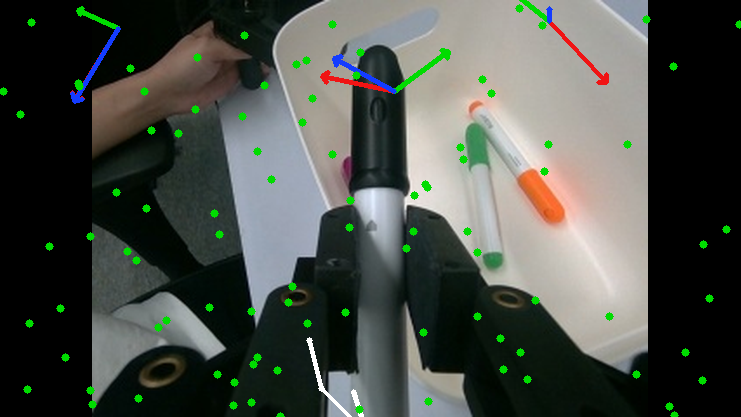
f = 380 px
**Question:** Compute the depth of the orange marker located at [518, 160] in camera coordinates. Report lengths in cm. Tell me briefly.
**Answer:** The camera is 32.1 cm from the orange marker located at [518, 160].

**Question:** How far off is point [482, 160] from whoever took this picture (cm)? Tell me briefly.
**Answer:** Roughly 32.3 cm from the viewpoint.

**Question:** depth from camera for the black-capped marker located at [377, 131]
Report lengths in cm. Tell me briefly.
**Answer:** Depth: 10.2 cm.

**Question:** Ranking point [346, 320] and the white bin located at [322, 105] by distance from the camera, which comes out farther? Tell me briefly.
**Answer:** The white bin located at [322, 105] is the farther one.

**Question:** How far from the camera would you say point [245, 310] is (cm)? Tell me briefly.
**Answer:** Approximately 42.8 cm.

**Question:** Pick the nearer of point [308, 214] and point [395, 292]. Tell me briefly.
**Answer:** It's point [395, 292].

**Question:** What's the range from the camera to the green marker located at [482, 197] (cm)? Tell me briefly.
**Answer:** 31.0 cm.

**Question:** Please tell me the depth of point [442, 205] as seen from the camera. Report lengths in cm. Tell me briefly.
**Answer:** Close to 32.3 cm.

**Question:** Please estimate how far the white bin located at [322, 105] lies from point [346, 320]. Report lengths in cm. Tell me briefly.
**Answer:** It's about 26.5 cm.

